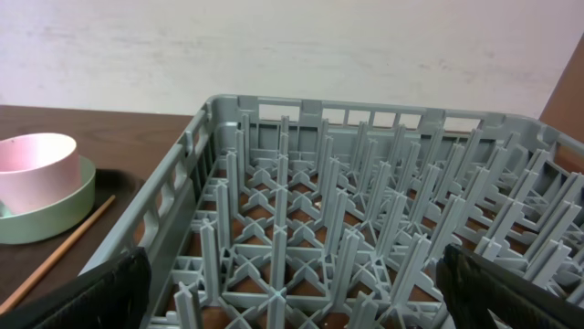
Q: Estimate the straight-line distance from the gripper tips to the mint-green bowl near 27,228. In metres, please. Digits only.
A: 0.310
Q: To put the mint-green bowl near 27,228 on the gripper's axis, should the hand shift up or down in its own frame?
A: down
